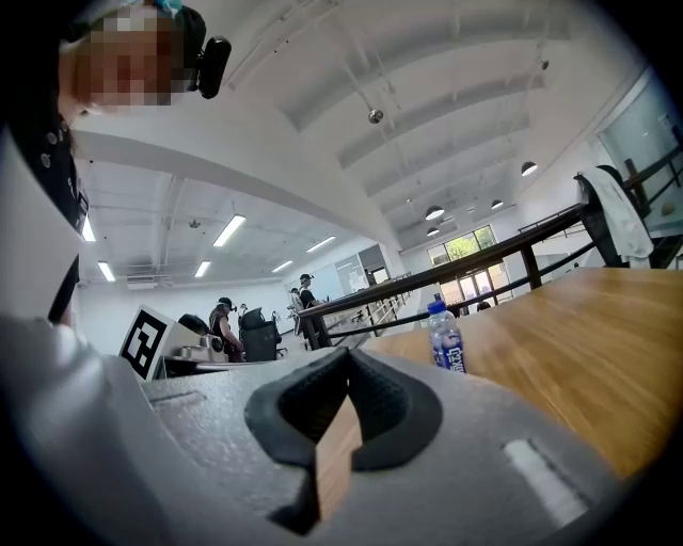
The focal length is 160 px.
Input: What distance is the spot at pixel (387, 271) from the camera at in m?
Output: About 5.48 m.
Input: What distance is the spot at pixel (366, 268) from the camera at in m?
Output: About 5.81 m.
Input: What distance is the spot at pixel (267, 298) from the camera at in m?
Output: About 6.82 m.
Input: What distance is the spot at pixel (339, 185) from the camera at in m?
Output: About 2.91 m.
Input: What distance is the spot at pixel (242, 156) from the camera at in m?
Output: About 1.12 m.
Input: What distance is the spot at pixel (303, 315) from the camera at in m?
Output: About 1.29 m.
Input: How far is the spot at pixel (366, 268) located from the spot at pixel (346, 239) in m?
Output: About 1.39 m.
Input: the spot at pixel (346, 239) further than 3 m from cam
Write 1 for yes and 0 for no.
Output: 1
